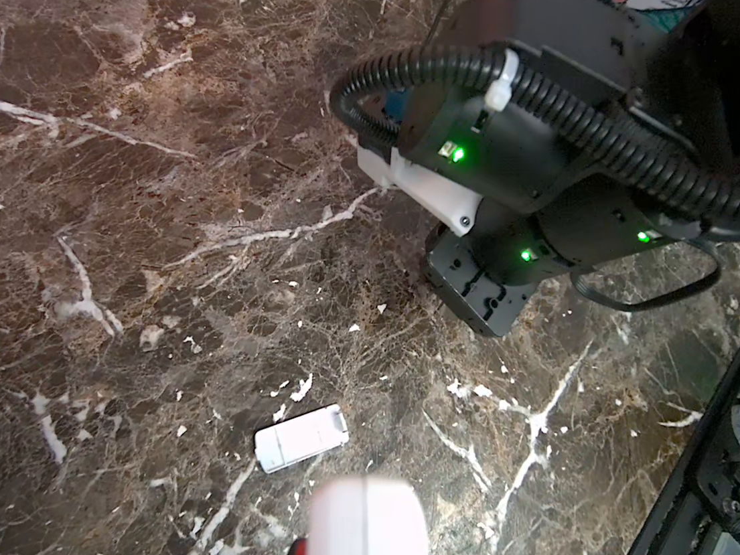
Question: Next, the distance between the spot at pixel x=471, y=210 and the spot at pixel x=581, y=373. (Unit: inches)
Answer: roughly 8.3in

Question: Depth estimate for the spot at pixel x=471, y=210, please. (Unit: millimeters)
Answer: roughly 266mm

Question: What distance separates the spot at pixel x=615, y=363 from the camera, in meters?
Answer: roughly 0.410m

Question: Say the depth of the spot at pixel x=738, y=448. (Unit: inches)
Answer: roughly 16.1in

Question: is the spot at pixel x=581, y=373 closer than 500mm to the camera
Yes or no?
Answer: yes

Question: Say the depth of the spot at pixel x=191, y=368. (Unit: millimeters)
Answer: roughly 283mm

